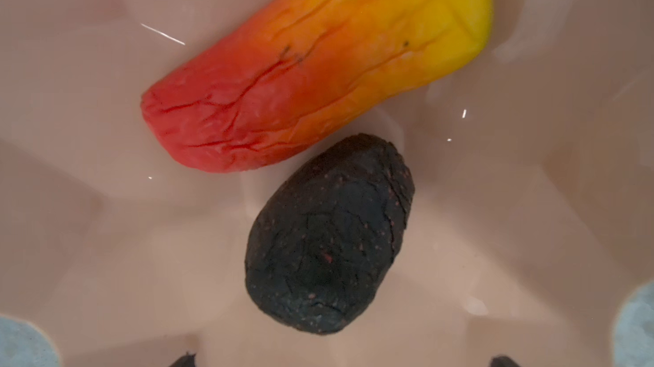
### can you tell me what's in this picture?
a dark avocado-like object and a longer red-to-yellow fruit-like object, both with cracked surfaces, sitting in a shiny pinkish-beige container.

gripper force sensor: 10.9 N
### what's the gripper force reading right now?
10.9 N

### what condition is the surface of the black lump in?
cracked and wrinkled

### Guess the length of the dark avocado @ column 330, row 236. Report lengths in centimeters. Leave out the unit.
7.2

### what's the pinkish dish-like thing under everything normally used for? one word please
holding

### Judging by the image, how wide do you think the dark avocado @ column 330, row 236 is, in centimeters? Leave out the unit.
4.9

